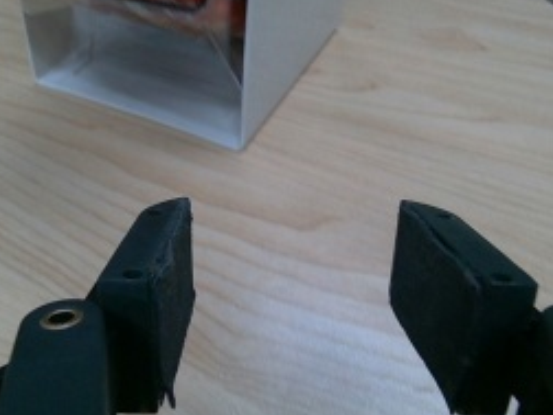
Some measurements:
Q: Can you see the box?
A: Yes.
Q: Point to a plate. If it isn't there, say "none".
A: none
